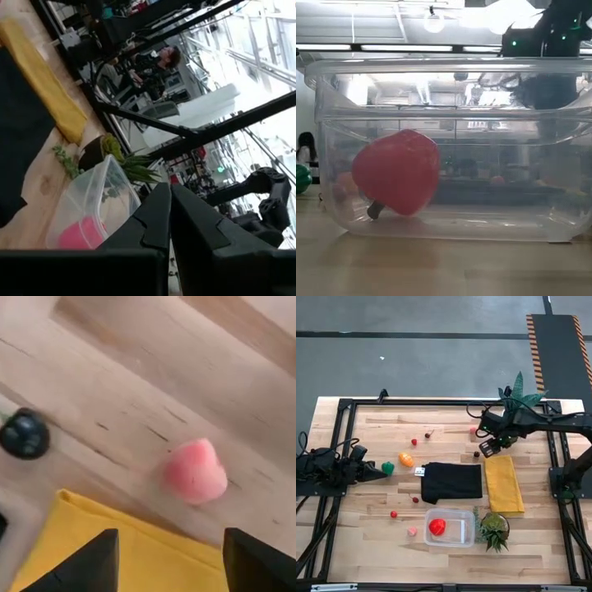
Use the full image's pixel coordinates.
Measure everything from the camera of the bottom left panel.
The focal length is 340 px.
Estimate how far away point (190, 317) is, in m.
0.17
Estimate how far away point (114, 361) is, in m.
0.18
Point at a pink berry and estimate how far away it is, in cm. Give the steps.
Pixel: (197, 470)
Edge pixels: (181, 444), (203, 503)
Size in the image = √((203 - 181)² + (503 - 444)²) = 63 px
Physical size ≈ 3.1 cm
Distance from the camera = focal length · physical size / size in the image = 340 · 3.1 / 63 = 16.7 cm
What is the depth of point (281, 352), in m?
0.18
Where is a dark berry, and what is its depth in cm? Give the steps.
Pixel: (24, 433)
Edge pixels: (8, 418), (44, 454)
Size in the image = √((44 - 8)² + (454 - 418)²) = 51 px
Physical size ≈ 2.4 cm
Distance from the camera = focal length · physical size / size in the image = 340 · 2.4 / 51 = 16.0 cm
